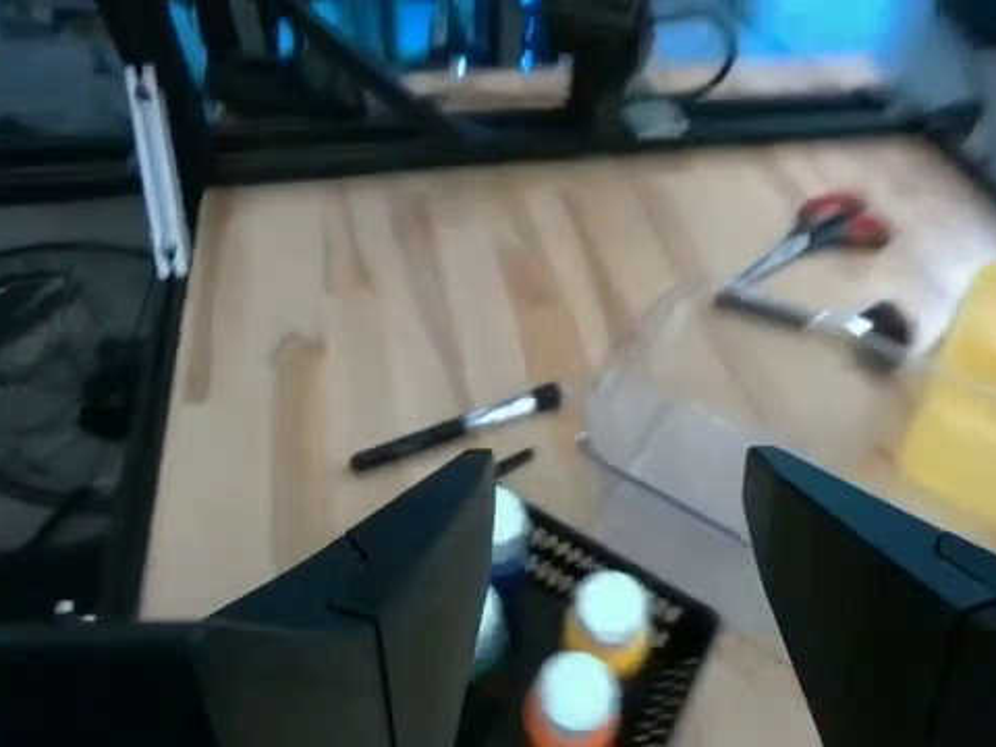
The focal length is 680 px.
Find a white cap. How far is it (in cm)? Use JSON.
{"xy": [577, 681], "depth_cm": 24.1}
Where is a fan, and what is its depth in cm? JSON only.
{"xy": [28, 318], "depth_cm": 94.9}
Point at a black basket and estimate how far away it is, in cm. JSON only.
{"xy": [567, 557], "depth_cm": 34.1}
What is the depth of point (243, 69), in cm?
63.1
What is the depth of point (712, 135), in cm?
66.9
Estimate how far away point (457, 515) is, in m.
0.08
